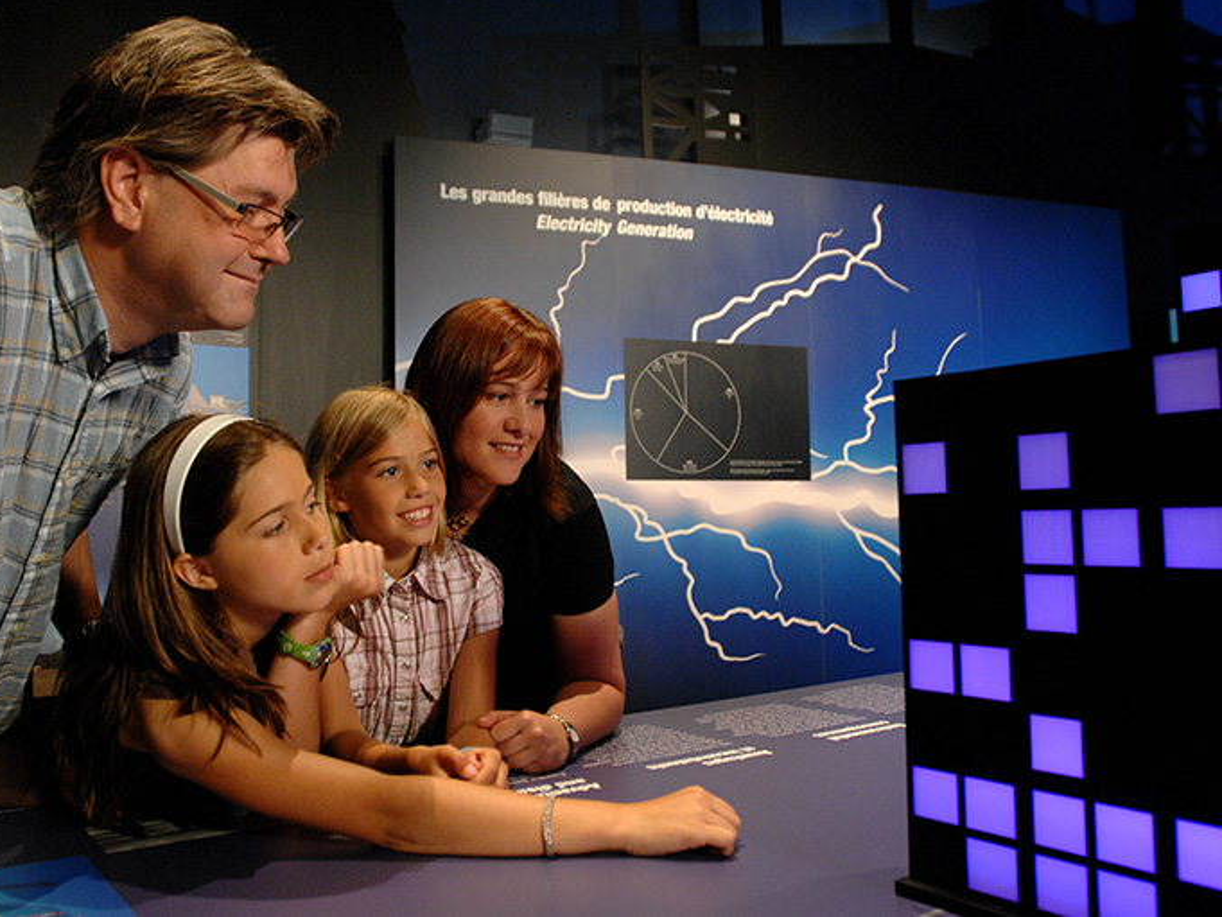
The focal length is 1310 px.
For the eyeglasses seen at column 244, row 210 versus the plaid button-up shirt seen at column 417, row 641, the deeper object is the plaid button-up shirt.
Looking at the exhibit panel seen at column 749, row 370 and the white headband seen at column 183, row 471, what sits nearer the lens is the white headband.
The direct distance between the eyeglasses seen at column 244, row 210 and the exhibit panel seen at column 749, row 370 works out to 216.7 centimetres.
